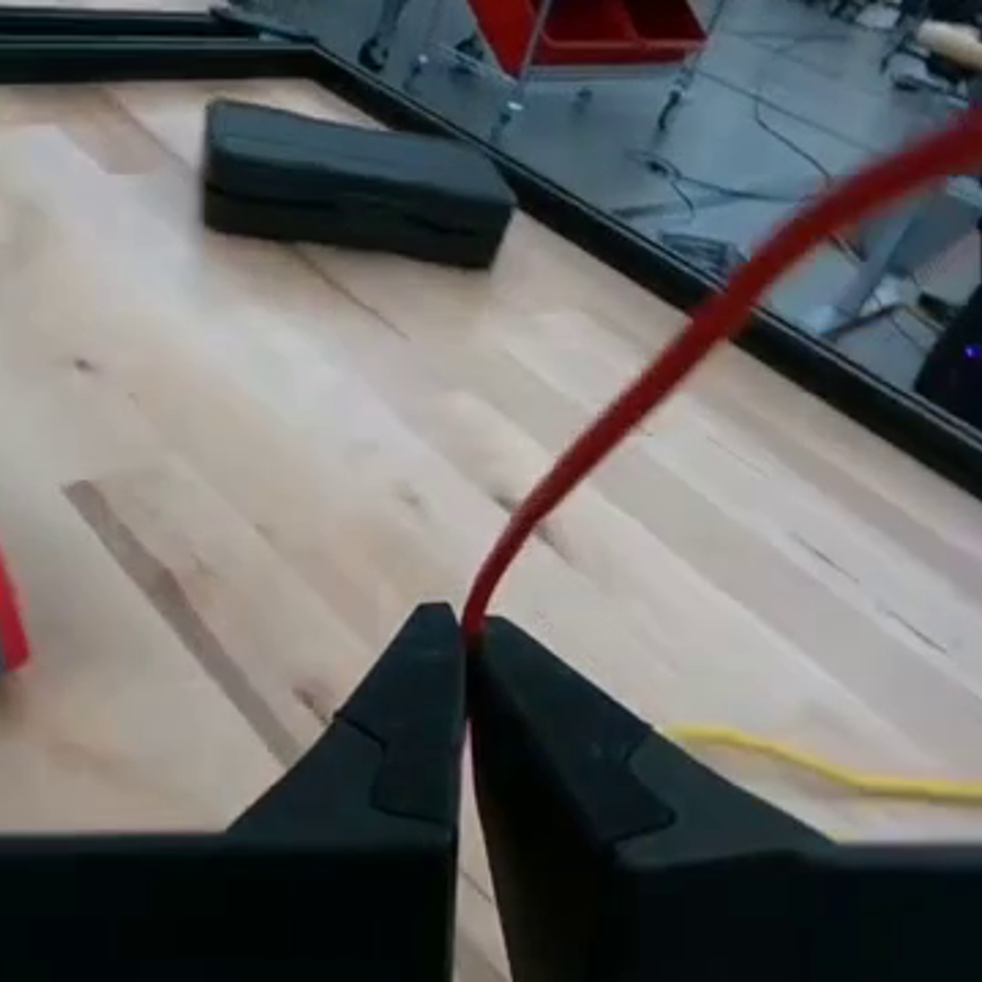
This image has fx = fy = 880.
- What's the span of the black case near column 309, row 178 along its longest direction? Tell me briefly.
- Probably 15.6 cm.
